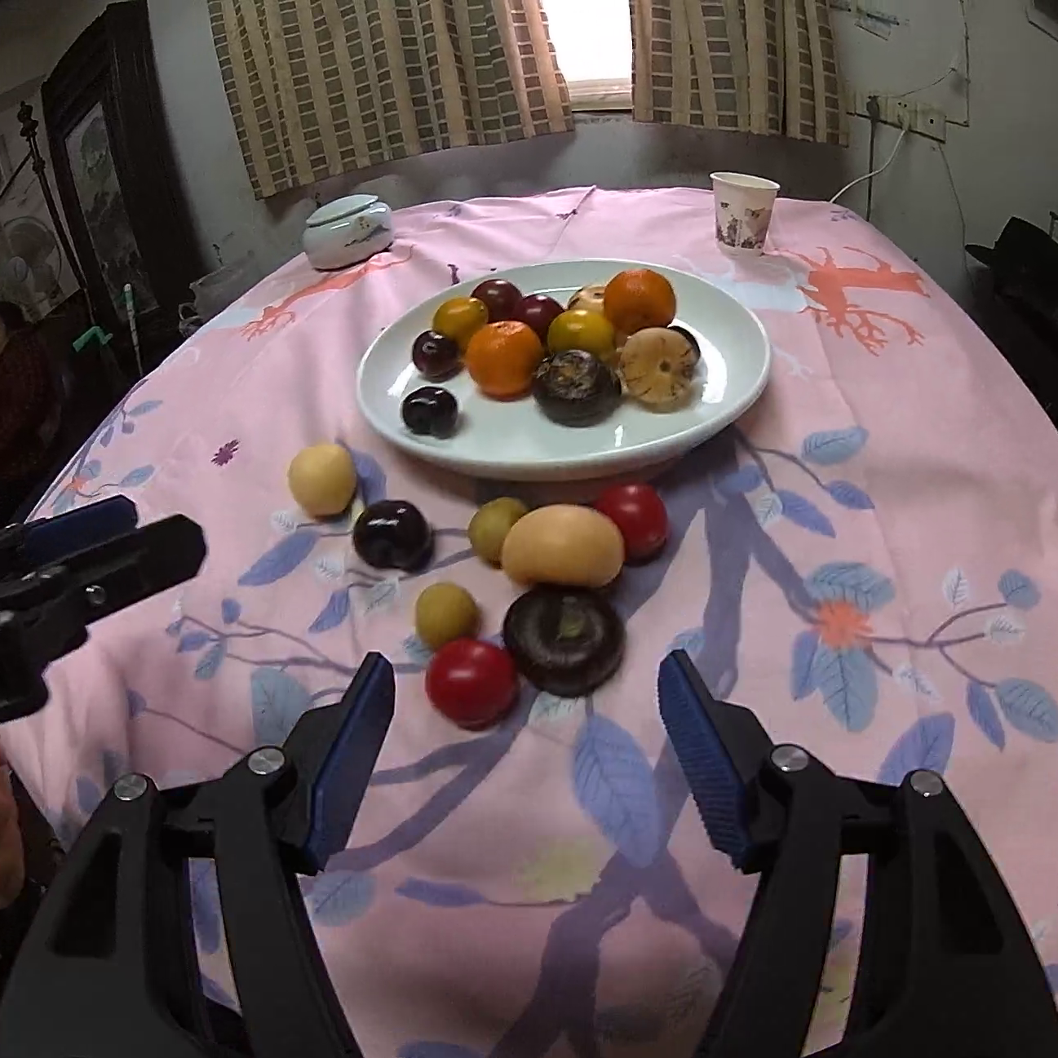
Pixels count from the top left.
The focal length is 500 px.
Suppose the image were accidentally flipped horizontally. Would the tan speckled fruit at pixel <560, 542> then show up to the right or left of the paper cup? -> right
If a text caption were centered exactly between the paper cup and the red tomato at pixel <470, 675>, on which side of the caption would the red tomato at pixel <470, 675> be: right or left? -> left
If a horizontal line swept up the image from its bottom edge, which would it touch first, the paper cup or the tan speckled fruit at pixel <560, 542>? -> the tan speckled fruit
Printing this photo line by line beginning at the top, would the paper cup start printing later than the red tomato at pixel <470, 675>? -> no
